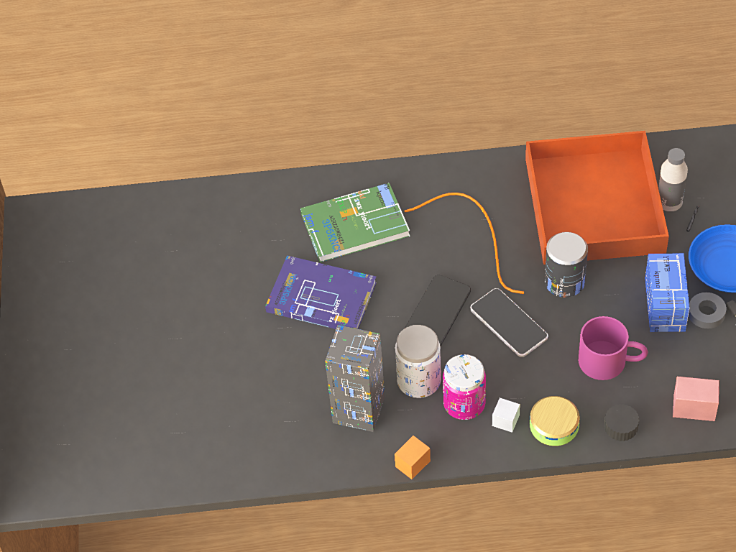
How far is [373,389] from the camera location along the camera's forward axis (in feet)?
10.02

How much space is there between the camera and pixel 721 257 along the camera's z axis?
3.31 metres

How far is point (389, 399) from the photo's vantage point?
10.410ft

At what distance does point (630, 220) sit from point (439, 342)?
454 mm

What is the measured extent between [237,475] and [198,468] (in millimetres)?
71

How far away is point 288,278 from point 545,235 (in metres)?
0.49

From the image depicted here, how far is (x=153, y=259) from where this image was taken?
3.38 m

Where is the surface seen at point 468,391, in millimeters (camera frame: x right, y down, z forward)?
(172, 198, 3067)

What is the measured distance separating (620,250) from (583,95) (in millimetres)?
1396

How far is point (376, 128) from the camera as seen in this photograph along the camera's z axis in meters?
4.61

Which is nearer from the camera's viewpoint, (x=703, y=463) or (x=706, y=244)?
(x=706, y=244)

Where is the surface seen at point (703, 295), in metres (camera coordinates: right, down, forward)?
(0.608, 0.035, 3.248)

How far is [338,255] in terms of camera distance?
335.9 centimetres

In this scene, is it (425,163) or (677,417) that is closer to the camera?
(677,417)

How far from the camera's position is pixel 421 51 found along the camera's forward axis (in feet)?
15.61

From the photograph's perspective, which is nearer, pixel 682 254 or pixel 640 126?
pixel 682 254

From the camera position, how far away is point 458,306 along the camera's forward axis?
10.735ft

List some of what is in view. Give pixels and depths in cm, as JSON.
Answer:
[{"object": "phone", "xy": [509, 322], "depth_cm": 324.7}]
